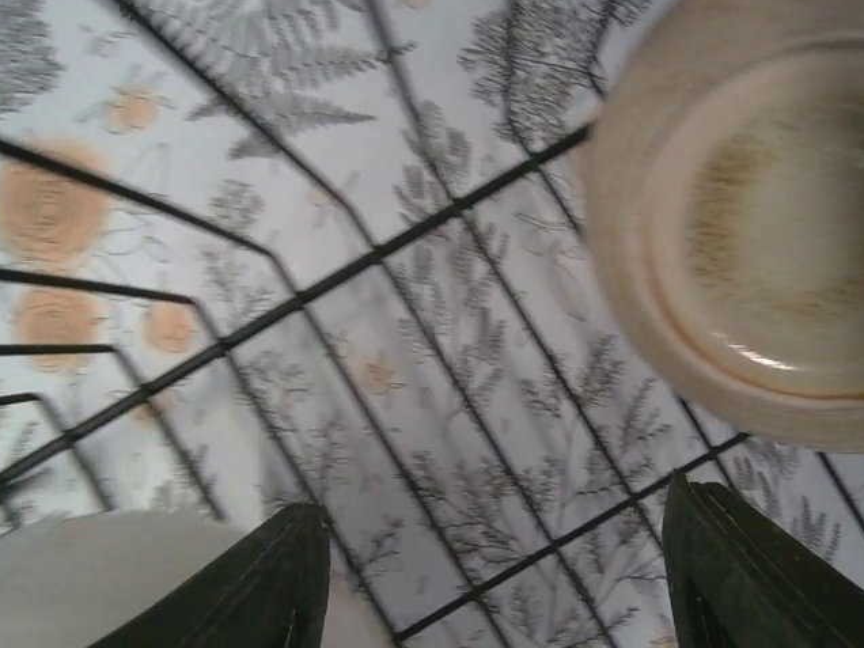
Along the line the hand is pointing, how far ahead of the fingertips does the beige bowl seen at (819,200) lie? Answer in a sentence.
To be level with the beige bowl, the gripper must still advance 1.2 cm.
Relative to the gripper, how far over to the left or right is the beige bowl? Answer in a sentence.
Measured left/right from the fingertips, the beige bowl sits 4.6 cm to the right.
Report the distance the dish rack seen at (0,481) lies ahead of the fingertips along the gripper's heading. Answer in a sentence.
For the fingertips to be even with the dish rack, the arm must advance 7.6 cm.
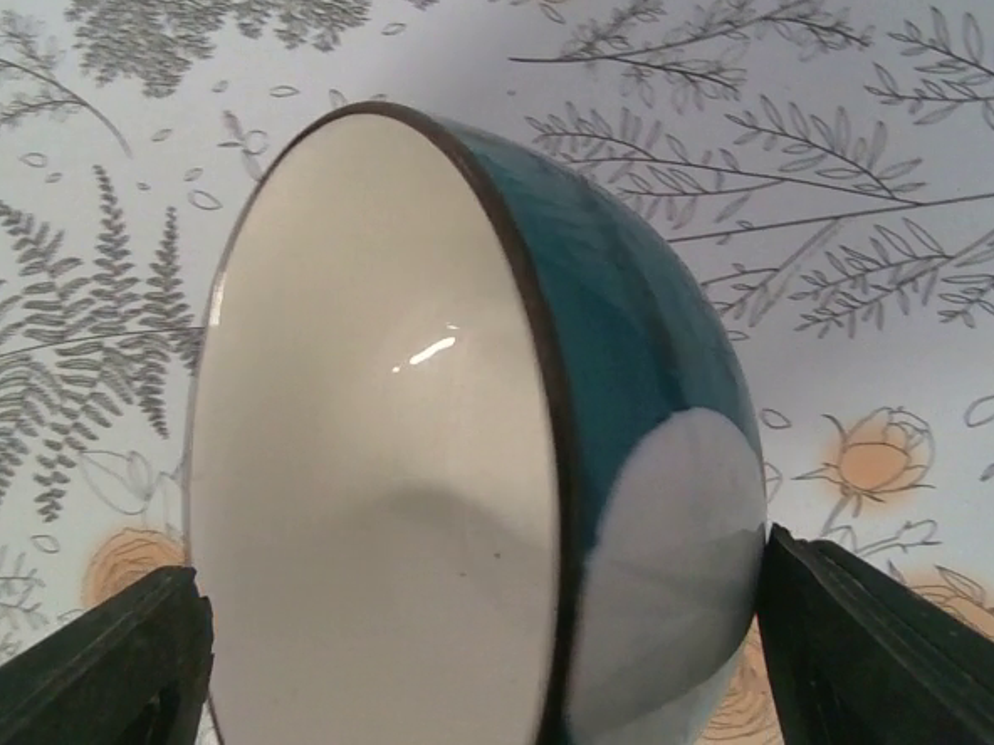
Along the line the hand is pointing, how far ahead of the fingertips does the patterned bowl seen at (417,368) lie? Answer in a sentence.
To be level with the patterned bowl, the gripper must still advance 4.8 cm.
Relative to the gripper, how far over to the left or right is the patterned bowl? Answer in a sentence.
Measured left/right from the fingertips, the patterned bowl sits 1.2 cm to the left.
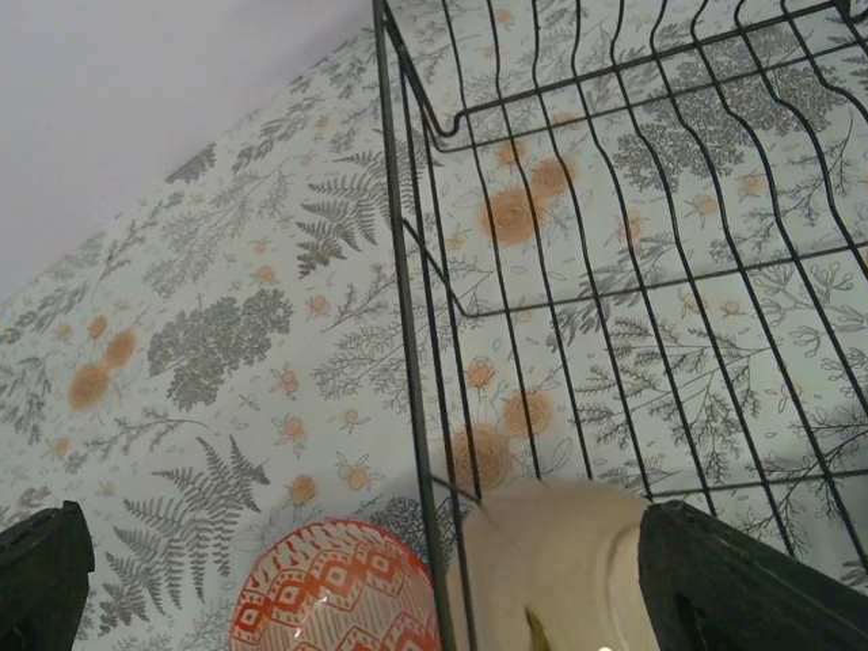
Along the line the hand is pointing, how far ahead of the fingertips does the dish rack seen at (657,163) lie? Answer in a sentence.
To be level with the dish rack, the gripper must still advance 33.3 cm.
Relative to the gripper, how far over to the left or right is the dish rack? Answer in a sentence.
Measured left/right from the fingertips, the dish rack sits 20.1 cm to the right.
